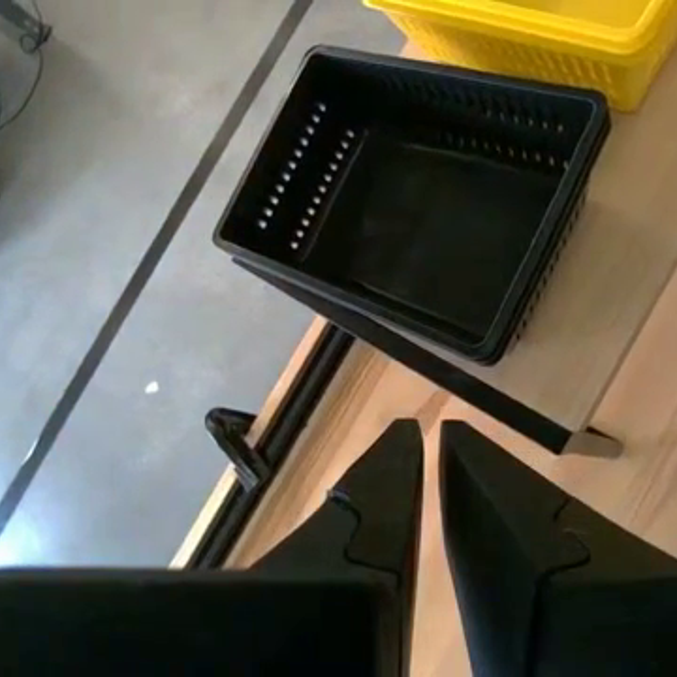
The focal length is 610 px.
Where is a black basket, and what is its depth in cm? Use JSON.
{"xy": [407, 204], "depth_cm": 33.9}
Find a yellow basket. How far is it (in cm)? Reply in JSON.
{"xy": [587, 44], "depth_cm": 25.7}
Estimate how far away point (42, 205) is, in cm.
225.8
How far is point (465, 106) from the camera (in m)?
0.293
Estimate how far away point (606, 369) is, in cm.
26.8
